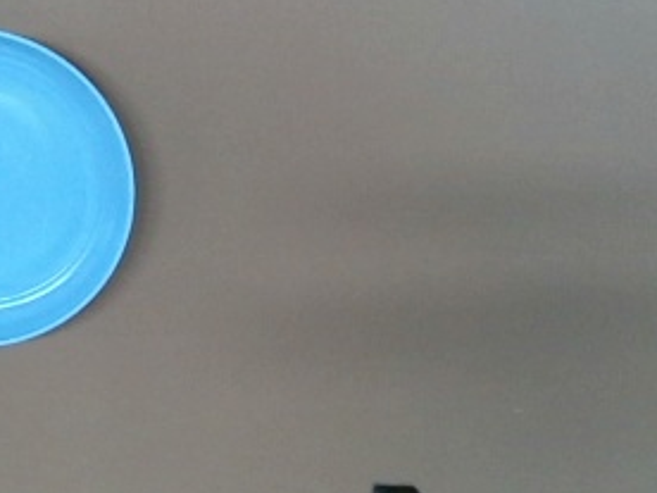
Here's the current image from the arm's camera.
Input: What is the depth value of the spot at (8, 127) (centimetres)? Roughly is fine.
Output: Around 54cm.
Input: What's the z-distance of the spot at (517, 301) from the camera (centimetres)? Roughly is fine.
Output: That's 63cm.
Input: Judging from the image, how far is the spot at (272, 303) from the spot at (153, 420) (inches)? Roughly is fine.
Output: About 4in apart.
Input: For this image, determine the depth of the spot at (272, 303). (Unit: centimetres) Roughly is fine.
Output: The spot at (272, 303) sits about 60cm away.
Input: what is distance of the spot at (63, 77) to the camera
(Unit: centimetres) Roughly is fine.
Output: About 53cm from the camera.
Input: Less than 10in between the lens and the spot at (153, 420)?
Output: no
